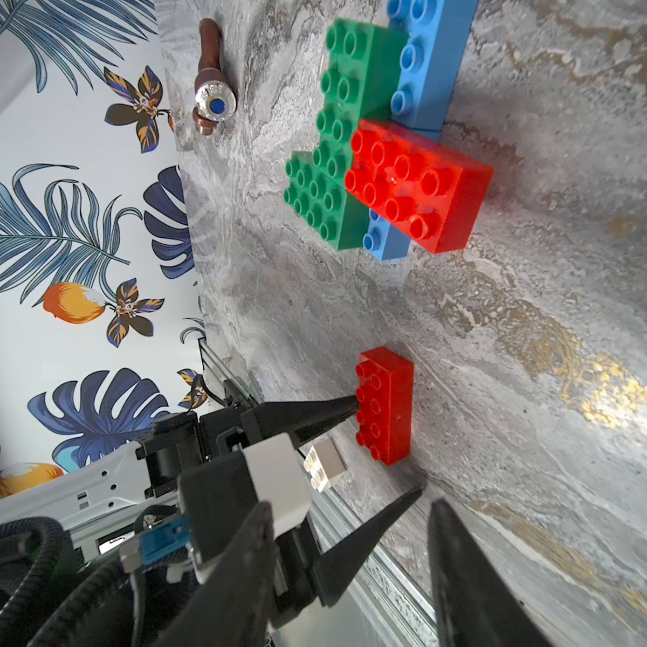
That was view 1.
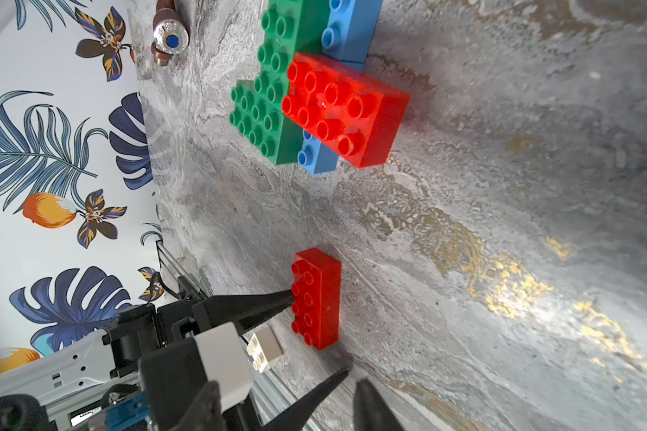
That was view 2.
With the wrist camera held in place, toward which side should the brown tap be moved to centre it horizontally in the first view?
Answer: right
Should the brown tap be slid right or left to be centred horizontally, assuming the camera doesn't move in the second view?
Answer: right
